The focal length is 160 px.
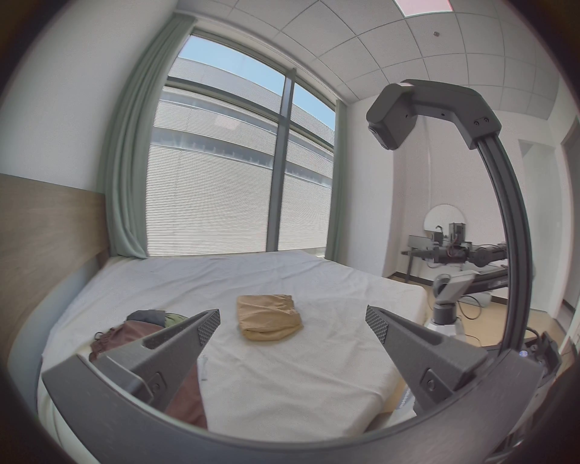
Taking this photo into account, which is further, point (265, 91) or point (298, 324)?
point (265, 91)

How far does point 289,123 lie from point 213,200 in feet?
4.361

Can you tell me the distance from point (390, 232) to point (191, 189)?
238.9cm

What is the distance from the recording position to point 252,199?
1701mm

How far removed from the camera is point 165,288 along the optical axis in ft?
2.096

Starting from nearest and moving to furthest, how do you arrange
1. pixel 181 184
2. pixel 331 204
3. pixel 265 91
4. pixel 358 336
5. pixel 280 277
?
1. pixel 358 336
2. pixel 280 277
3. pixel 181 184
4. pixel 265 91
5. pixel 331 204

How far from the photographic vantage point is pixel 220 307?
60.5 centimetres

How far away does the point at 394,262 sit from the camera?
2.209 m

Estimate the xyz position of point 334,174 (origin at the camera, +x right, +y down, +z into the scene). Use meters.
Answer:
(0.679, -0.872, 2.222)

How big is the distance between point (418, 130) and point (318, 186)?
7.091 ft

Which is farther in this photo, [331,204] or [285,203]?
[331,204]

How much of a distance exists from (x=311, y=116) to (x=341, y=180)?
1097 millimetres

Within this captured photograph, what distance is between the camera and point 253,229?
1759 millimetres

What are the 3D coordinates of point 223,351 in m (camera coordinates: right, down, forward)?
(-0.203, 0.363, 0.385)

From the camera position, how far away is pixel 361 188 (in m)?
2.125

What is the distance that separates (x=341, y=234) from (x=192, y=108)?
8.052 feet

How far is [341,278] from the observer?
3.646ft

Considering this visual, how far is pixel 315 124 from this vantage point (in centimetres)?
211.1

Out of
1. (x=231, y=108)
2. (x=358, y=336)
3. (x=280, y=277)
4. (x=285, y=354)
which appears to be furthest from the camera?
(x=231, y=108)

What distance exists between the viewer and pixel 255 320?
1.665 ft

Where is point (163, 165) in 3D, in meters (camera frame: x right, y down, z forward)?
(-1.068, -0.565, 1.044)

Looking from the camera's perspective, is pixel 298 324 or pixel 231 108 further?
pixel 231 108

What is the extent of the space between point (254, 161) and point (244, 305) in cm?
152.1
